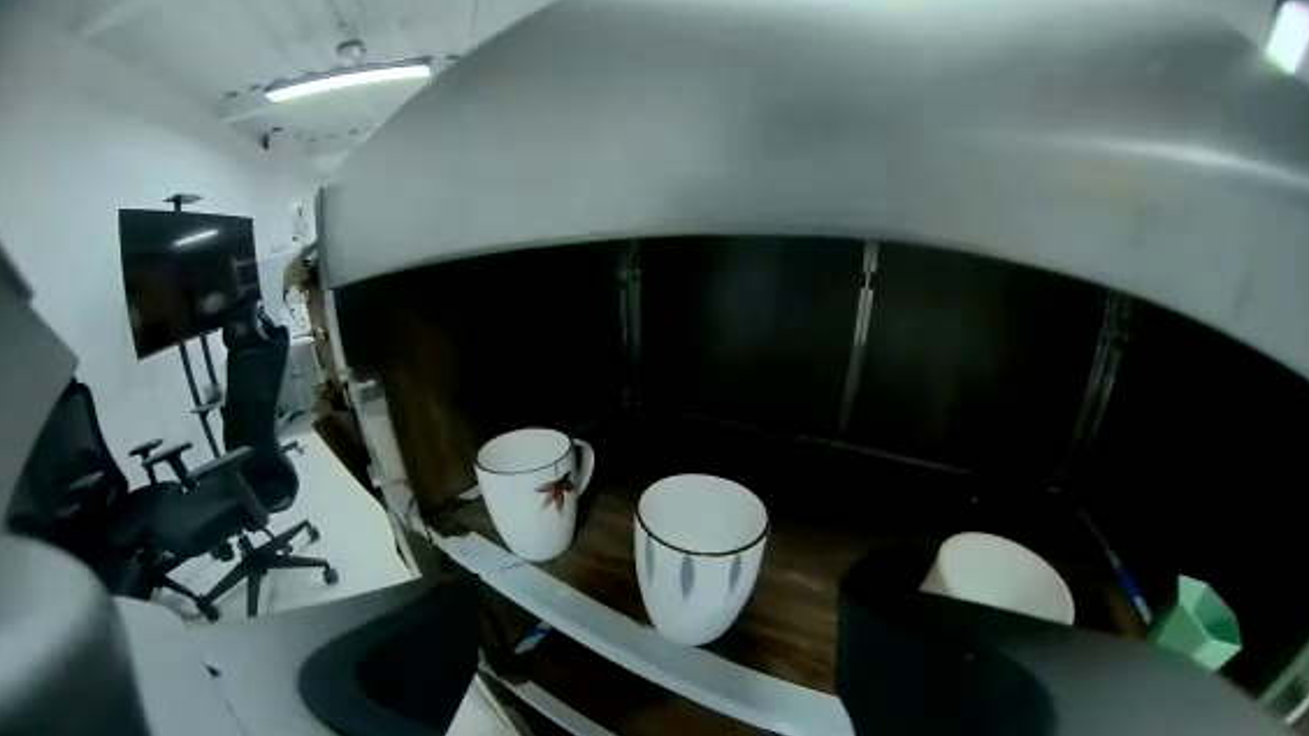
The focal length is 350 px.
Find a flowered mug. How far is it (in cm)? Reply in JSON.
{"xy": [532, 491], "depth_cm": 23.8}
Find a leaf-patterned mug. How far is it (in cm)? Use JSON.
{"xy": [699, 556], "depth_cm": 16.8}
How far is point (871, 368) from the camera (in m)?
0.445
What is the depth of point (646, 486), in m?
0.386
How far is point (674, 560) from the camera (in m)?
0.174
